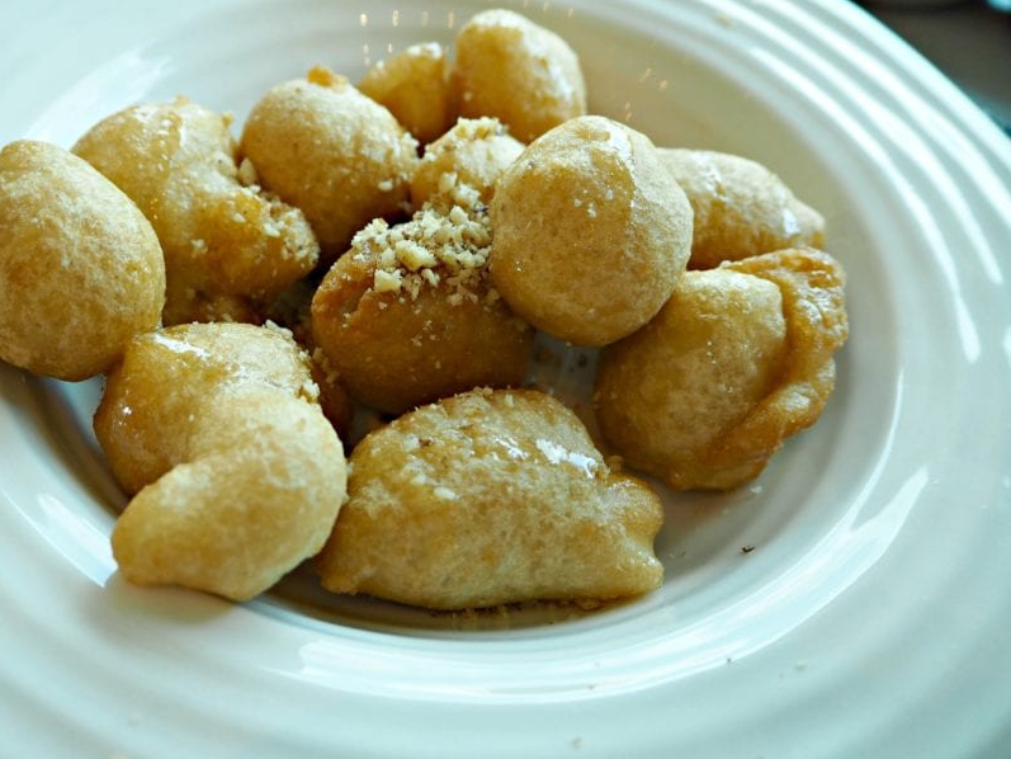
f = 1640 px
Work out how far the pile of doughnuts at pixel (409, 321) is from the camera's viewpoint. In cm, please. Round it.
The pile of doughnuts at pixel (409, 321) sits about 30 cm away.
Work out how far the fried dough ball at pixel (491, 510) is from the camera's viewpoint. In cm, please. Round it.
The fried dough ball at pixel (491, 510) sits about 28 cm away.
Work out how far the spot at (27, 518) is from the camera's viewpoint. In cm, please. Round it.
The spot at (27, 518) sits about 27 cm away.
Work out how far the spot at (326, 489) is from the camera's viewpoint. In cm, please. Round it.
The spot at (326, 489) sits about 27 cm away.
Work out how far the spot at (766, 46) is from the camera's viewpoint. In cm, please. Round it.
The spot at (766, 46) sits about 37 cm away.
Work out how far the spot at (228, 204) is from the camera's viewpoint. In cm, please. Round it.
The spot at (228, 204) sits about 31 cm away.
